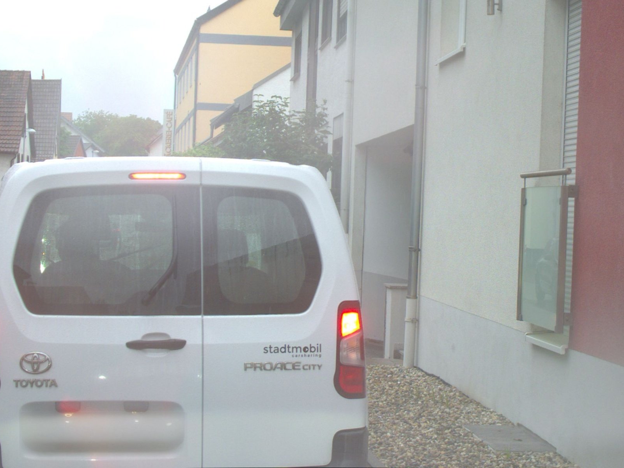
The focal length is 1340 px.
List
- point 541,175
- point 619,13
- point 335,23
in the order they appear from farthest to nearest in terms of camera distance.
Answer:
1. point 335,23
2. point 541,175
3. point 619,13

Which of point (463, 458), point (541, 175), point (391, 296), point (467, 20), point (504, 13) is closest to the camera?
point (463, 458)

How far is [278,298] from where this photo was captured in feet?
18.2

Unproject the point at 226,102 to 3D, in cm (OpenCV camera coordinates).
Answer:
(-349, -531, 5417)

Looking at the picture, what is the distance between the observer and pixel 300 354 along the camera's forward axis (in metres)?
5.54

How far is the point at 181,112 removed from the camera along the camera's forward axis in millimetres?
73137

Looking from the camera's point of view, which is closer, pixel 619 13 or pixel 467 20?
pixel 619 13

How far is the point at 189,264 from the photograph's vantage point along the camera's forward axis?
5.54 meters

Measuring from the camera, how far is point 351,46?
859 inches

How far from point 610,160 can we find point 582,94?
1325 mm

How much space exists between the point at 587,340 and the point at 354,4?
47.4ft

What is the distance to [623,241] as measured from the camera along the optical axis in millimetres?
7806

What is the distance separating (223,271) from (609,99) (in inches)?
139

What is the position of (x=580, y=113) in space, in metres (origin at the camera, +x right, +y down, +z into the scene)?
(1.86, -0.83, 9.27)

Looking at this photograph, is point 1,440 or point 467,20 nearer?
point 1,440

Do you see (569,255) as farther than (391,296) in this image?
No

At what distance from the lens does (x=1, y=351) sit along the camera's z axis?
5388 millimetres

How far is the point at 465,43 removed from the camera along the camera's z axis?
13.2 m

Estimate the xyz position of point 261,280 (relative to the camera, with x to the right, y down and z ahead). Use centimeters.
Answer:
(-21, 19, 552)

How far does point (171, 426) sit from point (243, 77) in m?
49.3

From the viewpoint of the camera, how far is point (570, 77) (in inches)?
371

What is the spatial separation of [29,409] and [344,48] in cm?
1823

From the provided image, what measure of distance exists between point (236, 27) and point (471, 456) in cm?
4653
